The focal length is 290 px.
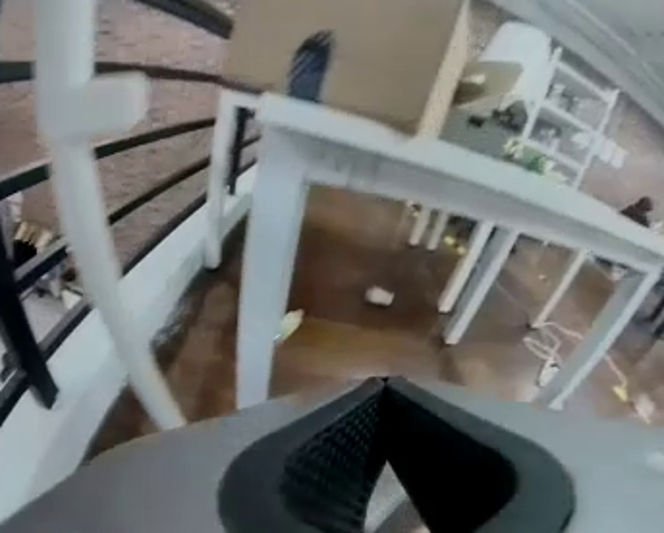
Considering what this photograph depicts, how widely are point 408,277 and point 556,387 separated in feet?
3.52

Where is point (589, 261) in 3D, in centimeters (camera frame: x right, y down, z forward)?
(352.8, 0.5, 312.2)

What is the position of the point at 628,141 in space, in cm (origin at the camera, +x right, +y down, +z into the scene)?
(447.5, -184.9, 285.6)

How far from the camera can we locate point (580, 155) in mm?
2935

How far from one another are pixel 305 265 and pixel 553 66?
3035 millimetres

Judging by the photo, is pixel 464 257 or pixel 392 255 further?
pixel 392 255

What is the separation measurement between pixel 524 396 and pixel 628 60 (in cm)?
445.7

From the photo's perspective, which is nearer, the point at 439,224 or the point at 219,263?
the point at 219,263

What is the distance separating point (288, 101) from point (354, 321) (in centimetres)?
105.2

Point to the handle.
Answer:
(83, 122)

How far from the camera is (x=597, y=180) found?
322.4cm

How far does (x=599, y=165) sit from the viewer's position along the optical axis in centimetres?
309.3

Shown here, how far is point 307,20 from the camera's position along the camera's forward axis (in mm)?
244

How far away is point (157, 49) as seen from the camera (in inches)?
99.77

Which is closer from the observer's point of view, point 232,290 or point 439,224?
point 232,290

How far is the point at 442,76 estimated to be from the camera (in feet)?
0.77

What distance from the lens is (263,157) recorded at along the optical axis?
30.1 cm

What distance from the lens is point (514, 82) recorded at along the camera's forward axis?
41.5 centimetres
